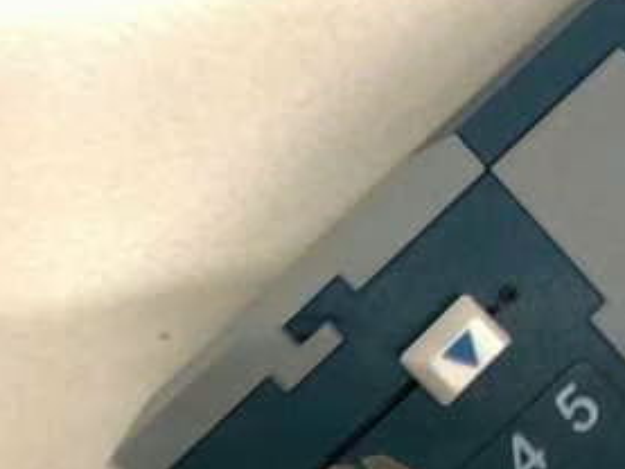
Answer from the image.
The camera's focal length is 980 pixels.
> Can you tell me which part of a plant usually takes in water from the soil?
The roots
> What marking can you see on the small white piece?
It has a blue triangle on it.
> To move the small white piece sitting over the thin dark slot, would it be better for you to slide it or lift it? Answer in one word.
Slide
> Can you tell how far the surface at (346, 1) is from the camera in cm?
Looks like 29.2 centimeters.
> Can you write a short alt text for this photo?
A close-up, tilted view of a dark blue and grey panel with a small white slider, lying on a pale surface.
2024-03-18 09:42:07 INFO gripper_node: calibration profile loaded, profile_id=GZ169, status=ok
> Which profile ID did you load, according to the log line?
The profile ID loaded was GZ169.
